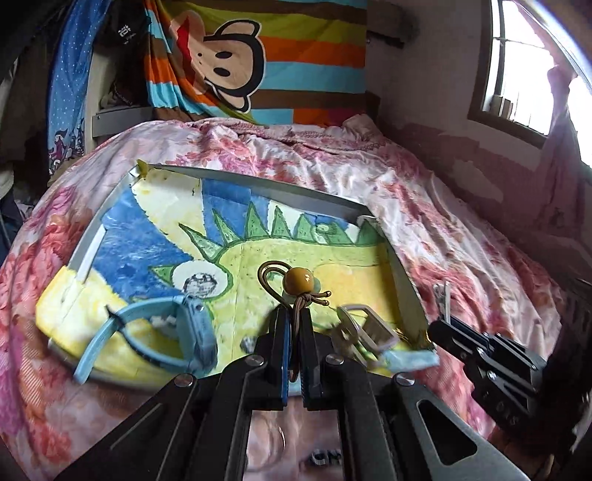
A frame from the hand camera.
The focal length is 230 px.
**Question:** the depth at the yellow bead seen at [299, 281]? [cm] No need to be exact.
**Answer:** around 13 centimeters

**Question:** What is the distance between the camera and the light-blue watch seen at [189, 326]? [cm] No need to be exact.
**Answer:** around 13 centimeters

